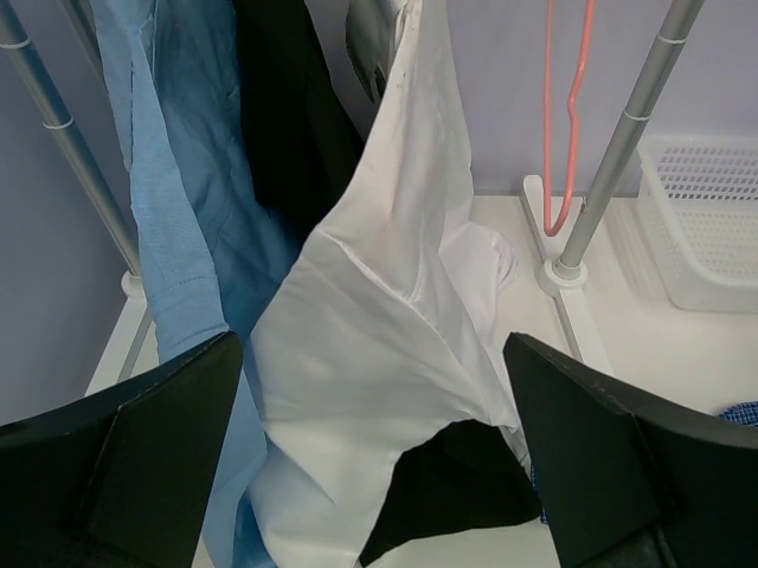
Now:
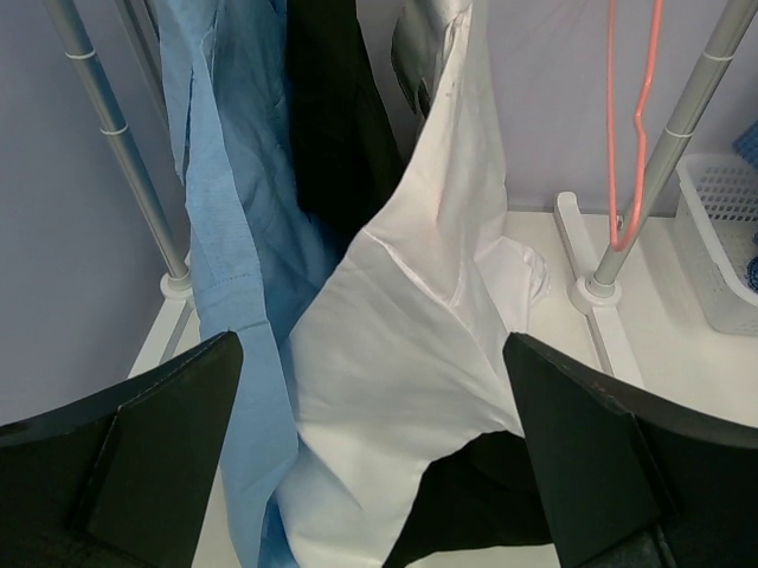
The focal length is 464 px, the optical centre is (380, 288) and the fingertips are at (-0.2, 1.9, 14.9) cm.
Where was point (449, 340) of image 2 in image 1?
[410, 335]
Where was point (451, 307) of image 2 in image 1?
[411, 302]
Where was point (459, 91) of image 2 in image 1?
[411, 82]
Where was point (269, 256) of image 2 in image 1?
[226, 254]
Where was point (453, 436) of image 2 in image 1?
[422, 426]
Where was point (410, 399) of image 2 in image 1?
[375, 394]
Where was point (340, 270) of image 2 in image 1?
[296, 269]
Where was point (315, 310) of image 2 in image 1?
[273, 310]
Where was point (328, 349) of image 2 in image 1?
[290, 349]
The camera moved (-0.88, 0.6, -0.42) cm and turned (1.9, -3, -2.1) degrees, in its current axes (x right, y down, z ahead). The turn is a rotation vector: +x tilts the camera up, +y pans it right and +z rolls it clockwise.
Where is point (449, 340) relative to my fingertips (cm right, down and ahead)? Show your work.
In image 1: (410, 335)
Lens distortion: small
Without the rotation = (410, 335) rotated by (-1.9, 3, 2.1) degrees = (433, 352)
Shift in x = 433 - 449 = -16 px
Pixels from centre = 433 - 380 = 53 px
Depth = (focal length * move right - pixels from centre * move ahead) / shift = (464 * (-0.88) - 53 * (-0.42)) / (-16) = (-408.32 - (-22.26)) / (-16) = -386.06 / (-16) = 24.1 cm
Right of the camera = (x - centre x) * depth / focal length = (449 - 380) * 24.1 / 464 = 3.6 cm
Down from the camera = (y - centre y) * depth / focal length = (340 - 288) * 24.1 / 464 = 2.7 cm
From the fingertips = (right, down, depth) - fingertips = (3.6, 2.7, 24.1) - (-0.2, 1.9, 14.9) = (3.8, 0.8, 9.2) cm
Would the fingertips close on that exact spot? no
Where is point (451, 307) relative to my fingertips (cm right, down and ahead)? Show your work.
In image 1: (411, 302)
Lens distortion: small
Without the rotation = (411, 302) rotated by (-1.9, 3, 2.1) degrees = (435, 319)
Shift in x = 435 - 451 = -16 px
Pixels from centre = 435 - 380 = 55 px
Depth = (focal length * move right - pixels from centre * move ahead) / shift = (464 * (-0.88) - 55 * (-0.42)) / (-16) = (-408.32 - (-23.1)) / (-16) = -385.22 / (-16) = 24.1 cm
Right of the camera = (x - centre x) * depth / focal length = (451 - 380) * 24.1 / 464 = 3.7 cm
Down from the camera = (y - centre y) * depth / focal length = (307 - 288) * 24.1 / 464 = 1.0 cm
From the fingertips = (right, down, depth) - fingertips = (3.7, 1.0, 24.1) - (-0.2, 1.9, 14.9) = (3.9, -0.9, 9.2) cm
Would the fingertips close on that exact spot? no
